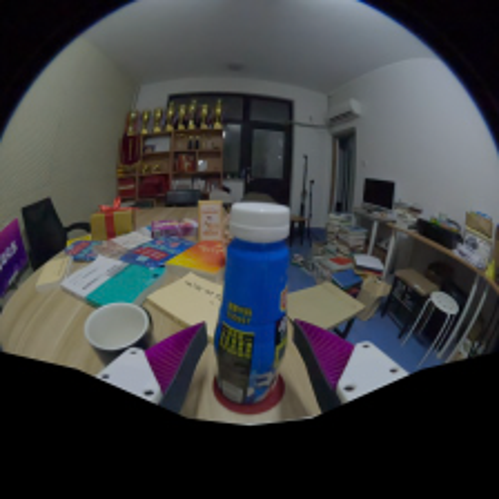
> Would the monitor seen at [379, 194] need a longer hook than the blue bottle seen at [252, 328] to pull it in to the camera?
Yes
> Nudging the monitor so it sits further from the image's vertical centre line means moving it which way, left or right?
Right
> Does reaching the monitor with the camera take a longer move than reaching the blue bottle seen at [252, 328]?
Yes
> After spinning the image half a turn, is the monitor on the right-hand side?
No
